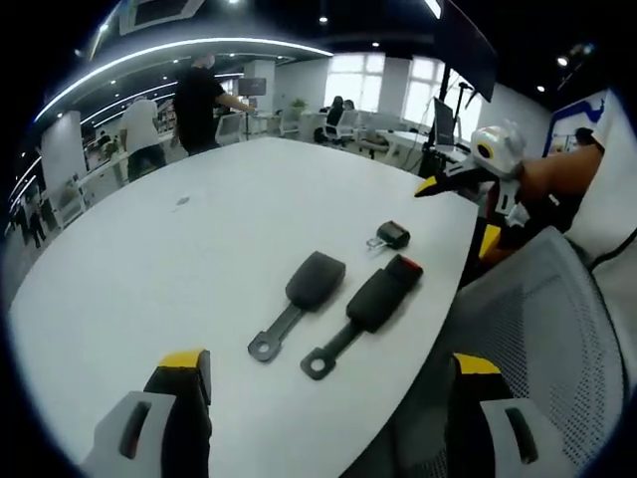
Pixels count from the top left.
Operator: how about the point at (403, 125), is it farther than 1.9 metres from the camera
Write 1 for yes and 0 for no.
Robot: 1
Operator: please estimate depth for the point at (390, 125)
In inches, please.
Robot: 142.4 inches.
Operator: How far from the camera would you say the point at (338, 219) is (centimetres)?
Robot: 39.7 centimetres.
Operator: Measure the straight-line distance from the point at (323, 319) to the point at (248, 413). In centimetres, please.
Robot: 13.6 centimetres.
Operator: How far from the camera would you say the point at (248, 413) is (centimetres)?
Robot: 14.5 centimetres.
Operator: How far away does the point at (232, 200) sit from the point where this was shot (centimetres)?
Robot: 42.0 centimetres.
